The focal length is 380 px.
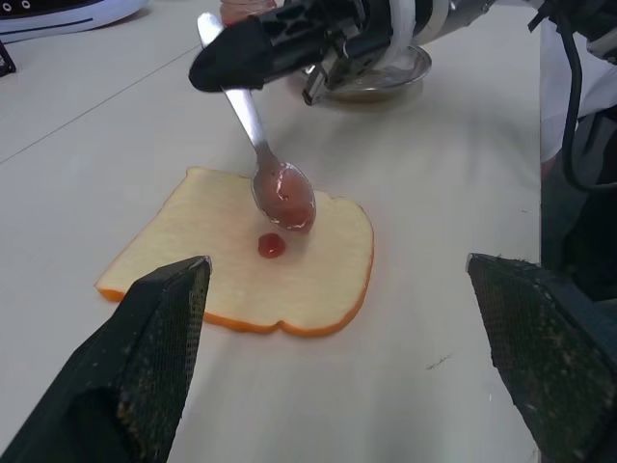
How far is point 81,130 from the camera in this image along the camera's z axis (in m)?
0.326

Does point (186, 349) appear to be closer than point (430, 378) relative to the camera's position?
Yes

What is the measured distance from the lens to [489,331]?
93mm

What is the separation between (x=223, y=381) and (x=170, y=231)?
99 mm

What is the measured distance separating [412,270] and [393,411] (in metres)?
0.079

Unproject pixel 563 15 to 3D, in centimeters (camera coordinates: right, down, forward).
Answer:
(16.2, -14.0, 23.7)

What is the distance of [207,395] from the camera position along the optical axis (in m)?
0.161

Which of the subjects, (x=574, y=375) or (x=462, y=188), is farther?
(x=462, y=188)

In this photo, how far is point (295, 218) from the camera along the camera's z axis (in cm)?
19.1

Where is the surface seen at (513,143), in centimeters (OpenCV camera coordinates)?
(16.5, -7.4, 30.1)

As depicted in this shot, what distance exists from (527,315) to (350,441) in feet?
0.333

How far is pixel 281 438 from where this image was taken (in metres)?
0.149

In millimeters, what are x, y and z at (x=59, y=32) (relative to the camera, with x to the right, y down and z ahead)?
(-329, -269, 493)

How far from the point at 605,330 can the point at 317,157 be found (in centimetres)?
24.4

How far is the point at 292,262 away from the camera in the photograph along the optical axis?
0.205 m

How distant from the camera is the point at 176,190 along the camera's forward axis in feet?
0.821

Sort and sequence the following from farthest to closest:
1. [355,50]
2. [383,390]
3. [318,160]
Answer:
[318,160], [355,50], [383,390]

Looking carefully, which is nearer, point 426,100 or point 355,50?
point 355,50

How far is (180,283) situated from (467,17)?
24.3 cm

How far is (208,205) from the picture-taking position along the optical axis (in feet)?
0.787

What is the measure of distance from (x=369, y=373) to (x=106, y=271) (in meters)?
0.148

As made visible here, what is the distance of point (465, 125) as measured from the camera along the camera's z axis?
0.321m

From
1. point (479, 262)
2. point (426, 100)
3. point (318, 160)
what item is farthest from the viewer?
point (426, 100)
